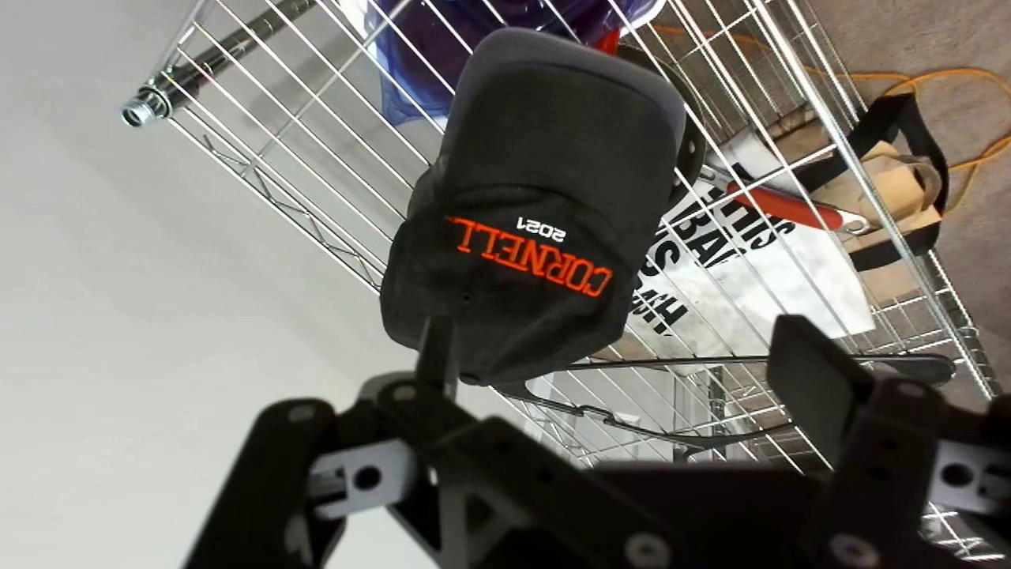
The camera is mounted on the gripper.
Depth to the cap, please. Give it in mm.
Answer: 365
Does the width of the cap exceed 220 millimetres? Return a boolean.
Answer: False
